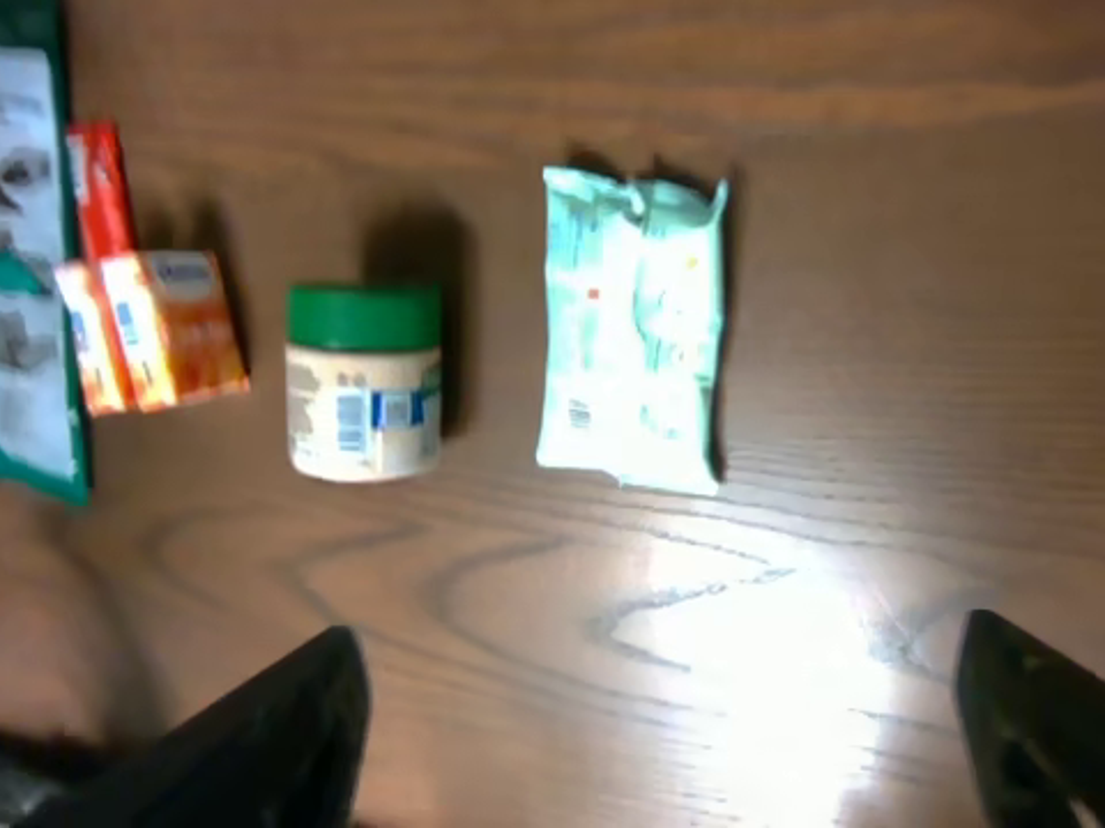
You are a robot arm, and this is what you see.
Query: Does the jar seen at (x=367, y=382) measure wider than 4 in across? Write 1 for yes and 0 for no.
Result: 0
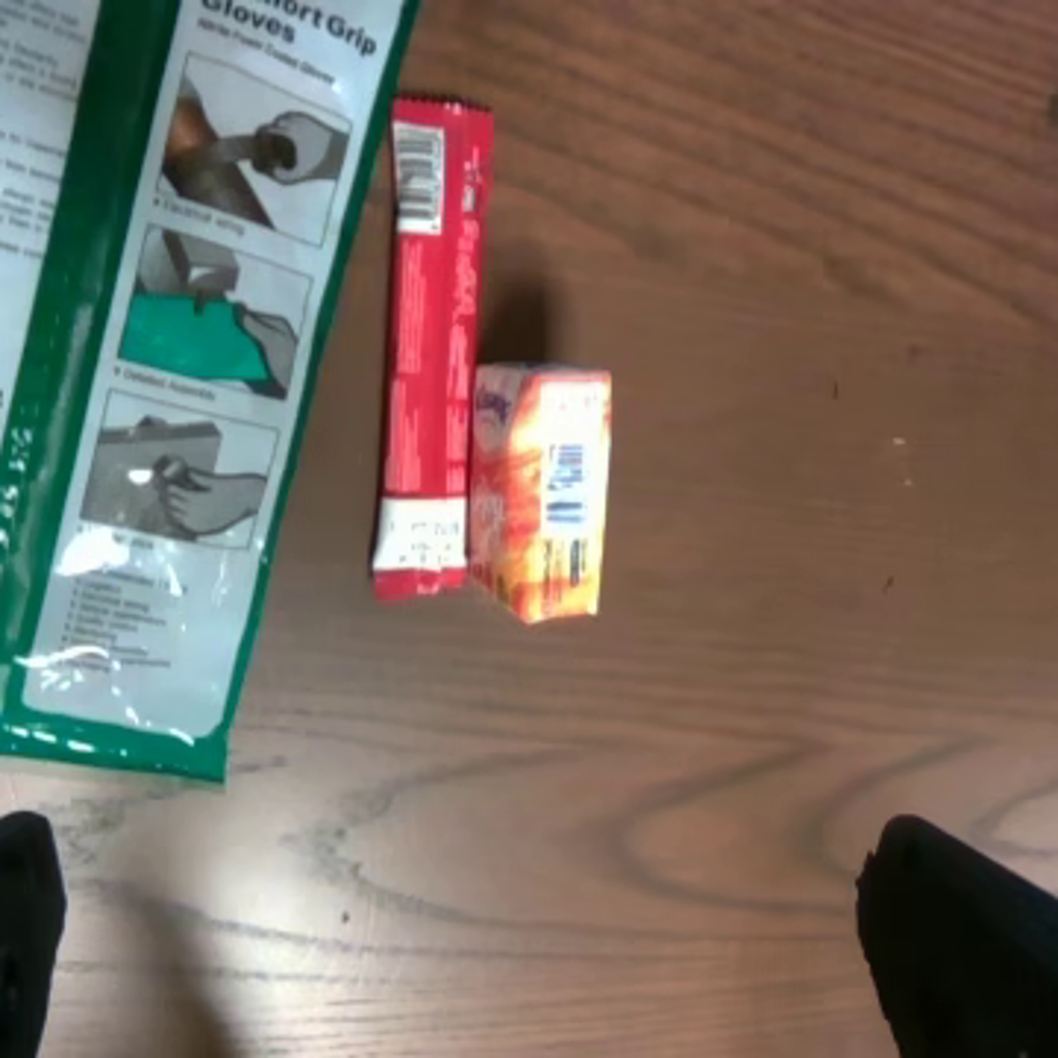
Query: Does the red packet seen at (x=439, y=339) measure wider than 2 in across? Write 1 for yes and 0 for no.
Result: 0
